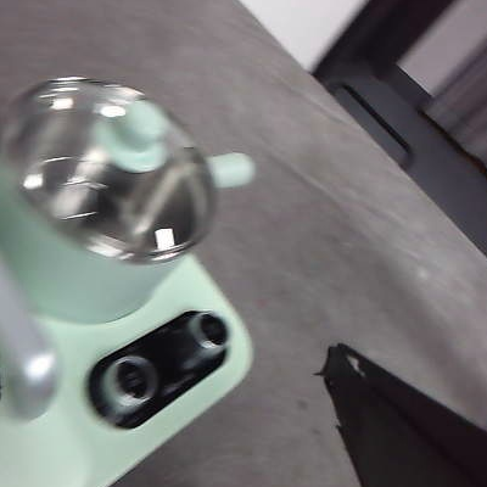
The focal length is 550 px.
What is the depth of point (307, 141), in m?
0.820
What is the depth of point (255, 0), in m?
1.145
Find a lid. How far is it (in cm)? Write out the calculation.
Location: (94, 152)
Opposite edges: (31, 90), (188, 247)
Size in pixels = √((188 − 31)² + (247 − 90)²) = 222 px
Real size ≈ 15.1 cm
Depth = focal length × real size ÷ size in pixels = 550 × 15.1 ÷ 222 = 37.4 cm
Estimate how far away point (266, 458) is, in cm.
46.4
